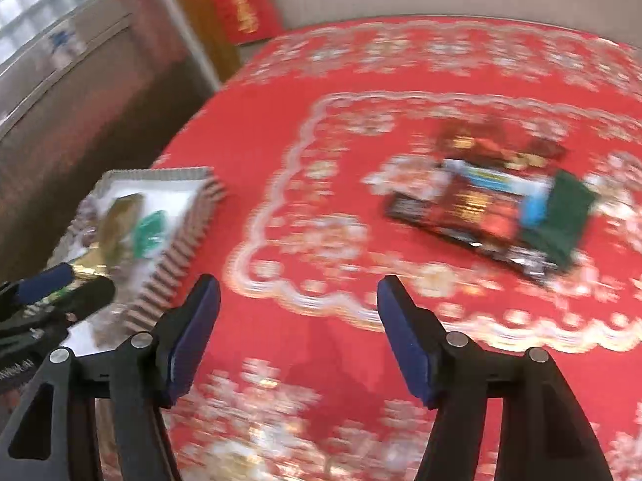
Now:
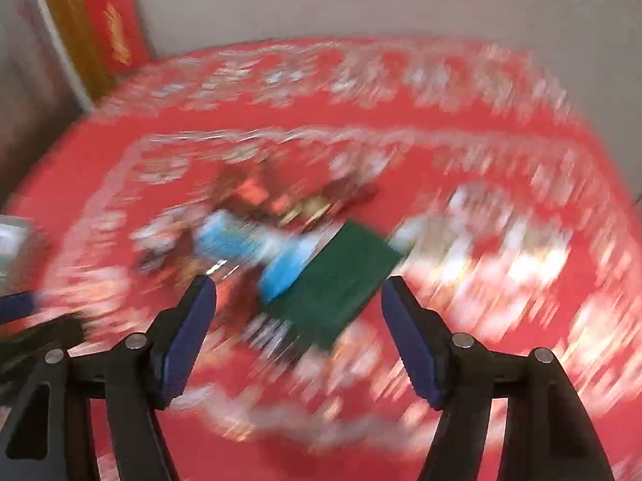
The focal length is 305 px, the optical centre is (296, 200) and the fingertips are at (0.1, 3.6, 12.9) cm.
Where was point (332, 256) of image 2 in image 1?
[558, 199]
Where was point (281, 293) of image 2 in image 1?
[530, 227]
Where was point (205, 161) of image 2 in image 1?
[411, 117]
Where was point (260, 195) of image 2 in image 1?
[495, 147]
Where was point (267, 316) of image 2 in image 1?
[520, 246]
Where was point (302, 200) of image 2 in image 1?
[521, 154]
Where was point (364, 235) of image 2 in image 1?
[572, 183]
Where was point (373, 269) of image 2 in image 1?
[583, 208]
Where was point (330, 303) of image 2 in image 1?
[561, 234]
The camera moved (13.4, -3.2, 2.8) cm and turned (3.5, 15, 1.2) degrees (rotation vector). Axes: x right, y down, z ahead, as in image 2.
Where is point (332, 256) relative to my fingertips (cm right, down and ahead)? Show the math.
Same point in image 1: (558, 199)
Lens distortion: too large to triangulate
Depth ≈ 20.2 cm
Right of the camera = (x − centre x) × depth / focal length = (332 − 296) × 20.2 / 305 = 2.4 cm
Down from the camera = (y − centre y) × depth / focal length = (256 − 200) × 20.2 / 305 = 3.7 cm
Offset = (right, down, depth) − fingertips = (2.4, 3.7, 20.2) − (0.1, 3.6, 12.9) = (2.3, 0.1, 7.3) cm
Between the fingers? no
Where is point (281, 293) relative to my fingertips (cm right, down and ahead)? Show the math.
Same point in image 1: (530, 227)
Lens distortion: too large to triangulate
Depth ≈ 18.6 cm
Right of the camera ≈ -0.9 cm
Down from the camera ≈ 5.9 cm
Offset = (right, down, depth) − fingertips = (-0.9, 5.9, 18.6) − (0.1, 3.6, 12.9) = (-1.0, 2.3, 5.7) cm
Between the fingers? no
